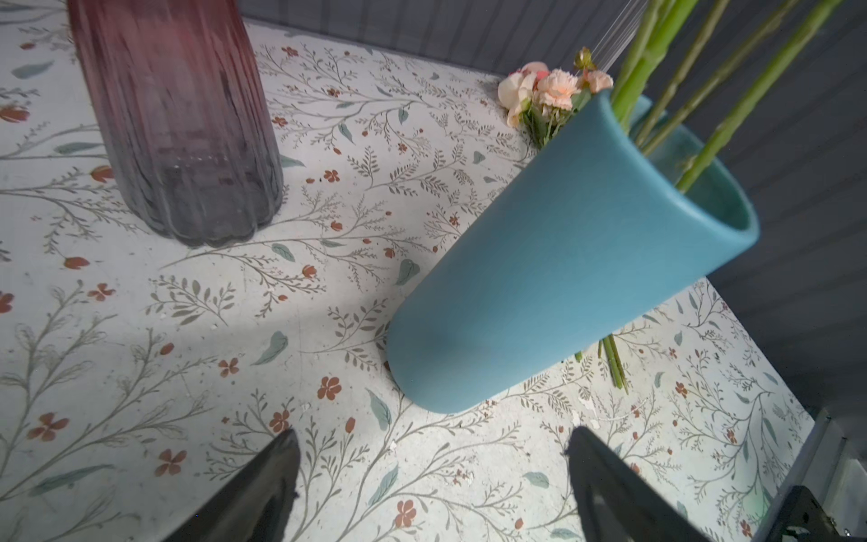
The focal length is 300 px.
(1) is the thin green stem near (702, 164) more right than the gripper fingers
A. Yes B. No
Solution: A
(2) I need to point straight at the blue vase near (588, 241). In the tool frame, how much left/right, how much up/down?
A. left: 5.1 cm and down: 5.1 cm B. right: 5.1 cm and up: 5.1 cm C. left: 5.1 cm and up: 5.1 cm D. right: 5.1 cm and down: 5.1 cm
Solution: B
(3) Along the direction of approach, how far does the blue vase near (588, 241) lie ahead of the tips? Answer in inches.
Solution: 1.2 in
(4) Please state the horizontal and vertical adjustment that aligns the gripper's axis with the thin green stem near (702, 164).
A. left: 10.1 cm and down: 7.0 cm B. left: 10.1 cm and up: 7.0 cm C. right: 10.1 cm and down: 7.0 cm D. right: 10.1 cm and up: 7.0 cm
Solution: D
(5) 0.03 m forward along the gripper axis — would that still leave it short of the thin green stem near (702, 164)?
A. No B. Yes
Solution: B
